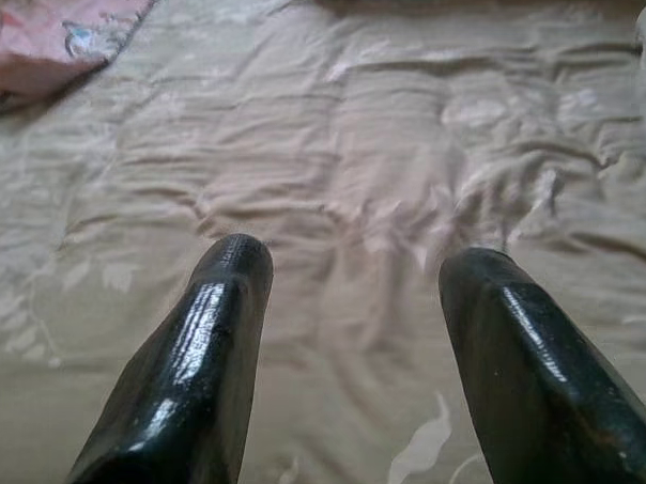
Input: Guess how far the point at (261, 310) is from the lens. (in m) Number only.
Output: 0.093
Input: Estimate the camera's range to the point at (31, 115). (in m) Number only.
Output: 0.614
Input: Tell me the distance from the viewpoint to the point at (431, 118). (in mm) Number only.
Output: 544
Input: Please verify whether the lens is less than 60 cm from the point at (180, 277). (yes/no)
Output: Yes
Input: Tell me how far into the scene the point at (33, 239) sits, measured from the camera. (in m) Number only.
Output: 0.438
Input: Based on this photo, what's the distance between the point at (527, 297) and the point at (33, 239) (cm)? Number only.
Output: 49.3
